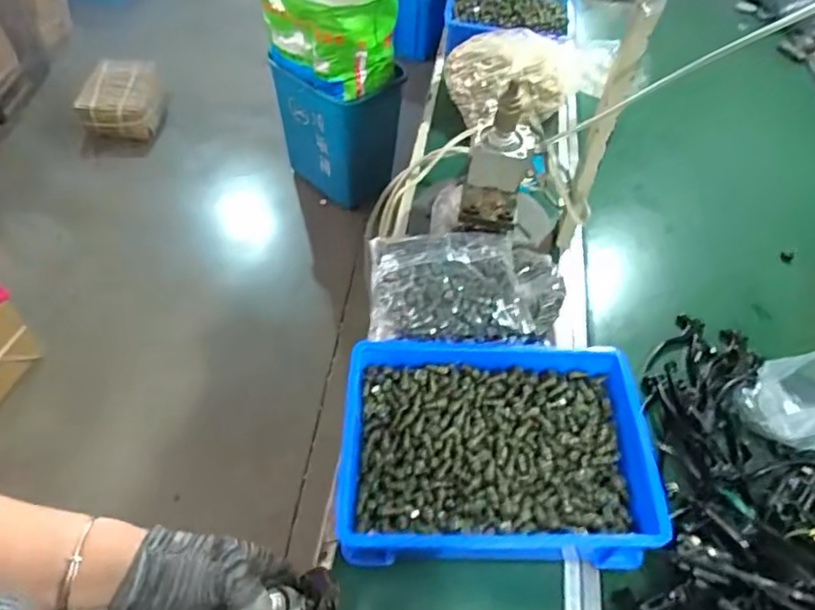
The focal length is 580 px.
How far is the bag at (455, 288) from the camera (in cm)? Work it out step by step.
Opposite edges: (370, 287), (565, 289)
Physical size ≈ 26.7 cm
Size in pixels = √((565 - 370)² + (289 - 287)²) = 195 px
Depth = focal length · physical size / size in pixels = 580 · 26.7 / 195 = 79.4 cm
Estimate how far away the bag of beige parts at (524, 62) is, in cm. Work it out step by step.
Opposite edges: (442, 76), (612, 60)
Physical size ≈ 34.9 cm
Size in pixels = √((612 - 442)² + (76 - 60)²) = 171 px
Depth = focal length · physical size / size in pixels = 580 · 34.9 / 171 = 118.4 cm
